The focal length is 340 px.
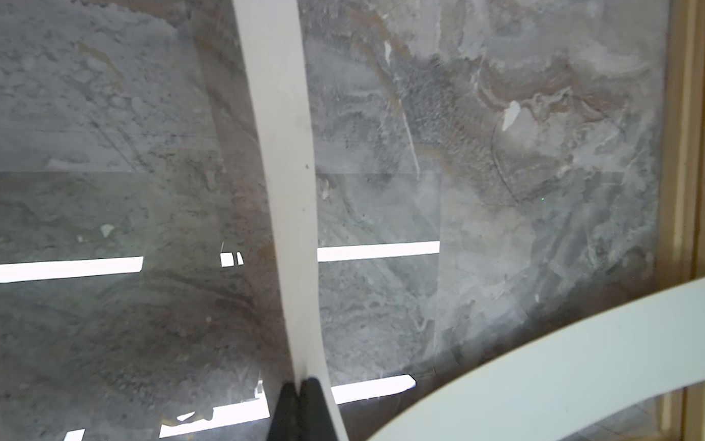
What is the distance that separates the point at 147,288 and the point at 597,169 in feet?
0.662

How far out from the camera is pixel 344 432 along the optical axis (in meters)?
0.138

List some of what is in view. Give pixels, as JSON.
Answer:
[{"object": "white mat", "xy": [281, 101]}]

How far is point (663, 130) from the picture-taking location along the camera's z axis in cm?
19.9

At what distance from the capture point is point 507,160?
0.158 metres

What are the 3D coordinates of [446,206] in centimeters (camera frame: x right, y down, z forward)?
(3.7, -0.5, 14.7)

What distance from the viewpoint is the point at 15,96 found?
80 millimetres

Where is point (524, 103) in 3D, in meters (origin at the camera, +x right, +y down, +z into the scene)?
(0.072, -0.047, 0.158)

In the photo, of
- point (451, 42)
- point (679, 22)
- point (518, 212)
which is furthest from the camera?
point (679, 22)

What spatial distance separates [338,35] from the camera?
0.119 metres

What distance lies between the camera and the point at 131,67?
92 mm

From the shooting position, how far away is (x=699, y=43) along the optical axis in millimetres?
188

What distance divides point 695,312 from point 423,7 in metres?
0.196

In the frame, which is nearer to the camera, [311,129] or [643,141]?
[311,129]

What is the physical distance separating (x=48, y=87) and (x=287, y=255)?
0.282 feet

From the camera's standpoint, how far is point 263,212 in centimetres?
11.4

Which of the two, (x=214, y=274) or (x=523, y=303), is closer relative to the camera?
(x=214, y=274)

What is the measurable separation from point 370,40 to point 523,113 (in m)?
0.076
